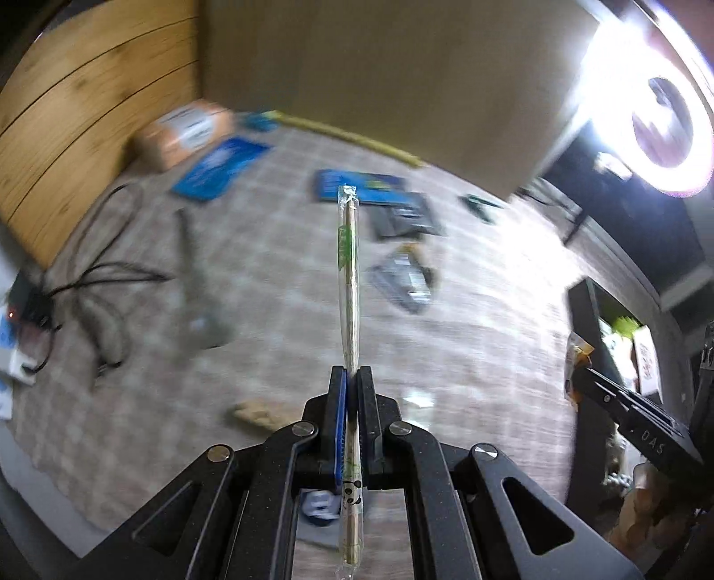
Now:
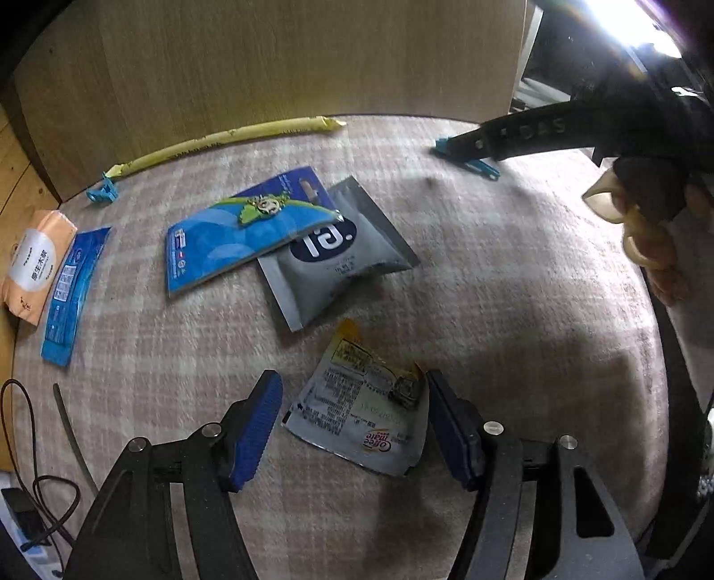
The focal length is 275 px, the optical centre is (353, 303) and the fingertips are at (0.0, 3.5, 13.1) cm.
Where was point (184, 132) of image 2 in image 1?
[333, 121]
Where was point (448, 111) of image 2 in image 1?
[480, 183]
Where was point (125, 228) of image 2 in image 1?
[282, 153]
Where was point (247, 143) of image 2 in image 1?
[370, 150]
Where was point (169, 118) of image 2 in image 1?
[329, 108]
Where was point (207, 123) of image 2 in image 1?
[350, 125]
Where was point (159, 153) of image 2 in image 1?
[310, 123]
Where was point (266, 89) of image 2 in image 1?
[393, 127]
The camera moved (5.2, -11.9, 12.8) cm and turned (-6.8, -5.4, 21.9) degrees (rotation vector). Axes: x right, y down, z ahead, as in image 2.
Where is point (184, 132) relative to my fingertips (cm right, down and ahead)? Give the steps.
Match in image 1: (333, 121)
Lens distortion: too large to triangulate
Depth by eye: about 17.9 cm
Right of the camera: about -15.5 cm
Down from the camera: about -15.6 cm
Offset = (right, down, depth) - fingertips = (-15.5, -15.6, 17.9) - (0.0, 3.5, 13.1) = (-15.5, -19.1, 4.8) cm
Would closing now pinch that exact spot? no
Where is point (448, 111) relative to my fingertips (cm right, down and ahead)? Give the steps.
Match in image 1: (480, 183)
Lens distortion: large, but it mostly cancels out here
Without the rotation = (480, 183) rotated by (6.8, 5.4, -21.9) degrees = (455, 86)
Disparity in y = 86 - 111 = -25 px
Pixels from centre = 86 - 303 = -217 px
Depth = (focal length * move down - pixels from centre * move ahead) / disparity = (275 * (-11.9) - (-217) * 12.8) / (-25) = (-3272.5 - (-2777.6)) / (-25) = -494.9 / (-25) = 19.8 cm
Right of the camera: about 8.8 cm
Down from the camera: about -17.8 cm
Offset = (right, down, depth) - fingertips = (8.8, -17.8, 19.8) - (0.0, 3.5, 13.1) = (8.8, -21.3, 6.7) cm
Would closing now pinch that exact spot? no
